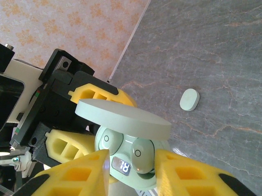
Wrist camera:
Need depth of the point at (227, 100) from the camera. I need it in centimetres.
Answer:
Roughly 37.4 cm.
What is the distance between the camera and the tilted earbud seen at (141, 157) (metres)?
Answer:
It's roughly 0.094 m from the lens.
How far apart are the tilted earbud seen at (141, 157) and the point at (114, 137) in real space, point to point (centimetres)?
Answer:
I get 2.2 cm.
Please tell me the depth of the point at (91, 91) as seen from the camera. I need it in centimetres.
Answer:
It's about 13.0 cm away.
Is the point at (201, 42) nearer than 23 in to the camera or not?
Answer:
Yep
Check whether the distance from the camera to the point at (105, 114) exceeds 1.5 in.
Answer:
Yep
